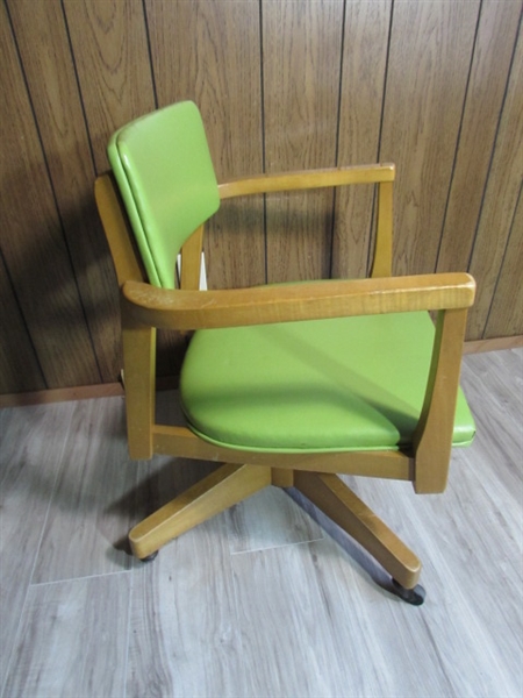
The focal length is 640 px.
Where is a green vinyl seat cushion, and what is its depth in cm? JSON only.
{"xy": [313, 384], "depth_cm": 103.2}
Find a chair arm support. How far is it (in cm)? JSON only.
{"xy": [293, 301], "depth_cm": 81.7}
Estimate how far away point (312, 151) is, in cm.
144.0
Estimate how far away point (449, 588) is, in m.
1.222
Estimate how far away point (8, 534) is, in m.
1.352
